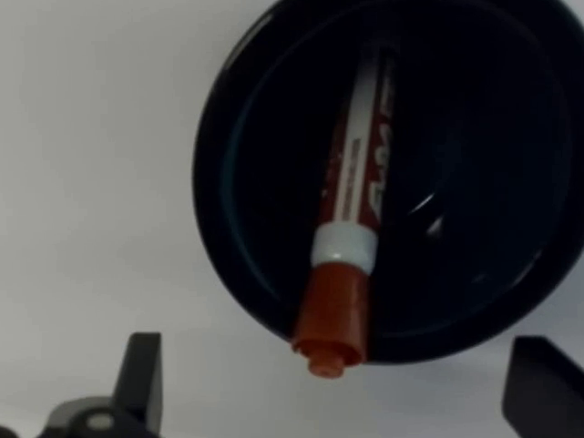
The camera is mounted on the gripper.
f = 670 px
[INFO] the red-orange marker width, estimated (centimeters): 1.7
